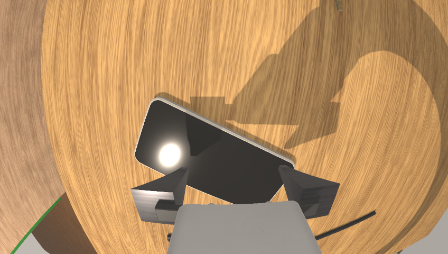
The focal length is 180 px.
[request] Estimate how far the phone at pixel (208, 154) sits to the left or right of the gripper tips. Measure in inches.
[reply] left 0.9 inches
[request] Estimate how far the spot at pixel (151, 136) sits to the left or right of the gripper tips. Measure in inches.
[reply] left 3.1 inches
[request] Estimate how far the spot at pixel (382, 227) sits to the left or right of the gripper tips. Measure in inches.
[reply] right 12.3 inches
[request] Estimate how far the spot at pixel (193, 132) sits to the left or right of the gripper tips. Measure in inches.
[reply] left 1.4 inches
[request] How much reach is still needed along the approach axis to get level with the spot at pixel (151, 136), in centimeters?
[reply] approximately 1.5 centimeters
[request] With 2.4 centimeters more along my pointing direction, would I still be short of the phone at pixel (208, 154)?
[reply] no
